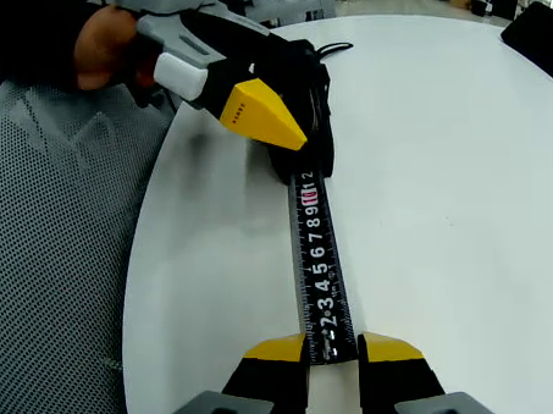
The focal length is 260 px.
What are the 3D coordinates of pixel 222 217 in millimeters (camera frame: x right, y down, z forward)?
(-40, 8, 189)

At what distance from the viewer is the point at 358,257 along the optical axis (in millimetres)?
146

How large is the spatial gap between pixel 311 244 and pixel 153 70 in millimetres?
144

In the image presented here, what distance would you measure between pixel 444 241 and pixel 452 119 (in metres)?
0.131

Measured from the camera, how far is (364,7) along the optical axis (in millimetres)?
2586

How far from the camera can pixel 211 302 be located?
0.155m

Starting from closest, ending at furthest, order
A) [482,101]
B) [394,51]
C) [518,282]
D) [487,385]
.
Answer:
[487,385] → [518,282] → [482,101] → [394,51]

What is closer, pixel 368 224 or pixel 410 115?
pixel 368 224

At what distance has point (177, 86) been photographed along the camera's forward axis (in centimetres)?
12.4

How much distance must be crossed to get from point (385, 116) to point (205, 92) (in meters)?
0.159

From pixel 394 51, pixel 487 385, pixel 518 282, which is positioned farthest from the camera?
pixel 394 51

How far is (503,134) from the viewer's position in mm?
165

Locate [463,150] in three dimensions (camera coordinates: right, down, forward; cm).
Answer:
(14.9, -4.8, 16.7)

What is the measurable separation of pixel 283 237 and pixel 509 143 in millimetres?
218

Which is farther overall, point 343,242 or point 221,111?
point 343,242

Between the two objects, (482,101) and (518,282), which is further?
(482,101)

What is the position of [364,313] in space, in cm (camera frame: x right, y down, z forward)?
(4.6, 5.9, 12.7)

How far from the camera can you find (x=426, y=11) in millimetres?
2305

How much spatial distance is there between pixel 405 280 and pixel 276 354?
0.089 meters

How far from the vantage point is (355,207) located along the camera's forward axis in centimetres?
16.5

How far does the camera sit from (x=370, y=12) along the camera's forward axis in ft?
7.884

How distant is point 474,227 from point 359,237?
80 millimetres

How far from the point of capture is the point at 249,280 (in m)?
0.156
